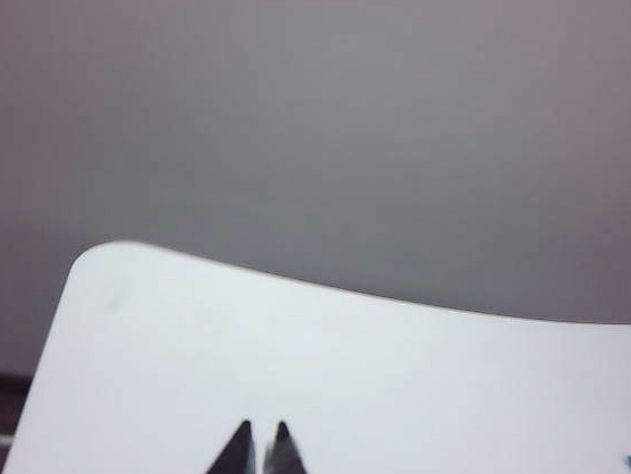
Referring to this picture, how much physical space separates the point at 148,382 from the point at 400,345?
9.28 inches

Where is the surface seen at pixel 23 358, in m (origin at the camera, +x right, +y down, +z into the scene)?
(-0.569, 0.237, 1.005)

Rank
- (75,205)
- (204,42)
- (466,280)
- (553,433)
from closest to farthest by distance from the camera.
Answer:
(553,433) < (204,42) < (75,205) < (466,280)

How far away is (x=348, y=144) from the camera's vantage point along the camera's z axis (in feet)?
2.67

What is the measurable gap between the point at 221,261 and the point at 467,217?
449mm

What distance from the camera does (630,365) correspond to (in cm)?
60.2

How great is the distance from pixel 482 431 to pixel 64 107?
0.67m

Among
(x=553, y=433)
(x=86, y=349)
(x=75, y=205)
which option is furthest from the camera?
(x=75, y=205)

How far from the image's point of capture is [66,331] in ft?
1.23

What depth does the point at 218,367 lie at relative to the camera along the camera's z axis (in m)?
0.39

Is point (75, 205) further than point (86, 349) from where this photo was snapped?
Yes

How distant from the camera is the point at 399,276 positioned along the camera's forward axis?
39.08 inches

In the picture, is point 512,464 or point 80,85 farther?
point 80,85

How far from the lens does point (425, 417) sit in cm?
42.4

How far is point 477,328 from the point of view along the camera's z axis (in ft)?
1.83

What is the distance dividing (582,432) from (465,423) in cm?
12.8

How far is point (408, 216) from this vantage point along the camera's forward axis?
2.989ft

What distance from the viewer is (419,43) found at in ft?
2.41

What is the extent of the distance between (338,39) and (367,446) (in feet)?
1.78

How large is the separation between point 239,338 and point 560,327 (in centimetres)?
40.6

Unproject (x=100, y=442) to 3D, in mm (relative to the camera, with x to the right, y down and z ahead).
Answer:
(-131, 125, 314)

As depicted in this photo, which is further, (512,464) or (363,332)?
(363,332)

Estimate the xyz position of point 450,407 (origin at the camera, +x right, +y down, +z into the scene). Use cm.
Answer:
(11.5, 14.6, 44.3)
